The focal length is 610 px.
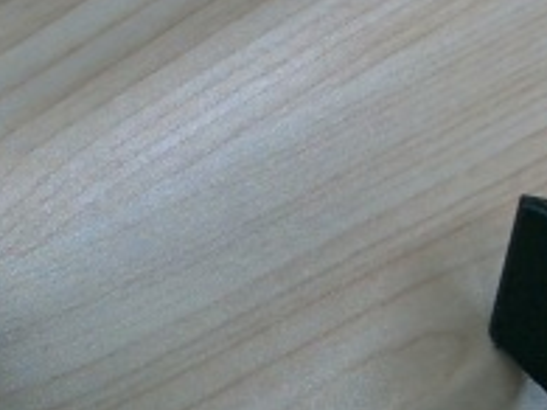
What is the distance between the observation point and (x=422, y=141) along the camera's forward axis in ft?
0.513

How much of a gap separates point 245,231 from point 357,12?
7.4cm

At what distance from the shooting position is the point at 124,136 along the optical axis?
0.140 m

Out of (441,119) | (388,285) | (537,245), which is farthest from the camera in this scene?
(441,119)

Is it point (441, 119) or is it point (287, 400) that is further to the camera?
point (441, 119)

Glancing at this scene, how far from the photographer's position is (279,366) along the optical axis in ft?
0.406

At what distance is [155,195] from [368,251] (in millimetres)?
48

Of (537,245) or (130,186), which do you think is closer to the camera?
(537,245)

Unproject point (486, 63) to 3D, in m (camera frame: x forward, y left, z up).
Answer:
(0.172, -0.054, 0.037)

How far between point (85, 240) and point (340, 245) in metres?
0.056

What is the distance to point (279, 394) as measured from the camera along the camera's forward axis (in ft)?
0.397

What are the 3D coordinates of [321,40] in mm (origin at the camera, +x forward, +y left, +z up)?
(165, -12, 43)

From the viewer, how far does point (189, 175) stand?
0.456 feet

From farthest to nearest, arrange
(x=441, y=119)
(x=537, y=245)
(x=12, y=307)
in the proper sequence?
(x=441, y=119) > (x=12, y=307) > (x=537, y=245)

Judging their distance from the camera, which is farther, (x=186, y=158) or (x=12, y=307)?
(x=186, y=158)

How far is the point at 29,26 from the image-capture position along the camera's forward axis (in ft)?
0.490

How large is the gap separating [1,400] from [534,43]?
16.0cm

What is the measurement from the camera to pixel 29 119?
0.137 m

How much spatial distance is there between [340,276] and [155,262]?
40 mm

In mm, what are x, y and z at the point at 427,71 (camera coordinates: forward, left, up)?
(167, -38, 34)

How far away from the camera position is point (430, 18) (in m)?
0.176

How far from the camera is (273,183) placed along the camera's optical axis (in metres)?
0.142

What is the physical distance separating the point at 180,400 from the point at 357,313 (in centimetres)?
4.1
